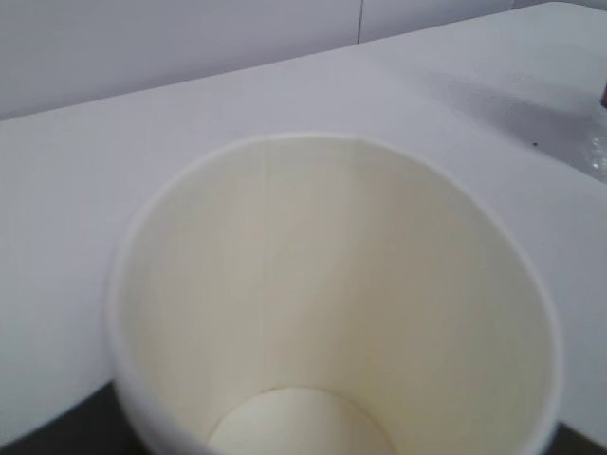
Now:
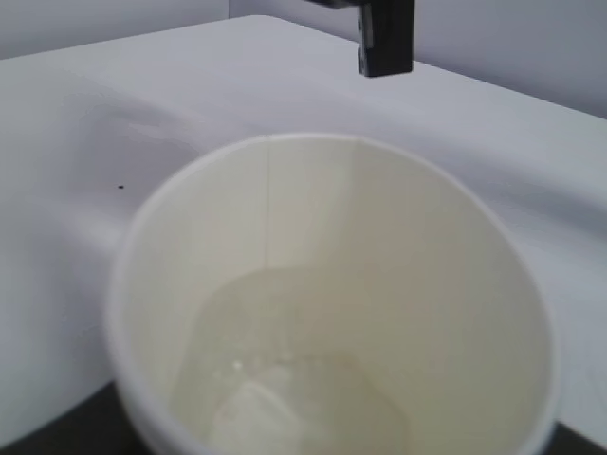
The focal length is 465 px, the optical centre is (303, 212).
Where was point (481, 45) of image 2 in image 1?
out of view
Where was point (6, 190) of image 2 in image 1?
[444, 139]
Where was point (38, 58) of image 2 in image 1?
[393, 41]
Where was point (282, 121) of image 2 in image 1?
out of view
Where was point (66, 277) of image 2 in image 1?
[541, 207]
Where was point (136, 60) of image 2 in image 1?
[470, 41]
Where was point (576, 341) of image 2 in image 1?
out of view
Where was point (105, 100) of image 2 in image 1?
[468, 74]
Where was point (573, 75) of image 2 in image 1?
out of view
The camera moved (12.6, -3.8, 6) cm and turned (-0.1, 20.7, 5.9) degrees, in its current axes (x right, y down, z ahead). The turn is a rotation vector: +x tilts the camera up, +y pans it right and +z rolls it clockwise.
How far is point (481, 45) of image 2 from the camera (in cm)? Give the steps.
Same point in image 1: out of view, so can't triangulate
Estimated depth ≈ 53.2 cm
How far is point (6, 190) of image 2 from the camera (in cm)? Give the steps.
Same point in image 1: (444, 139)
Lens distortion: small
With the camera's turn undone = (444, 139) rotated by (0.1, -20.7, -5.9) degrees = (264, 136)
Disparity in x = 264 - 6 = 258 px
Pixels from centre = 264 - 303 = -39 px
Depth = (focal length * move right - pixels from centre * move ahead) / disparity = (465 * 12.6 - (-39) * 6) / 258 = (5859 - (-234)) / 258 = 6093 / 258 = 23.6 cm
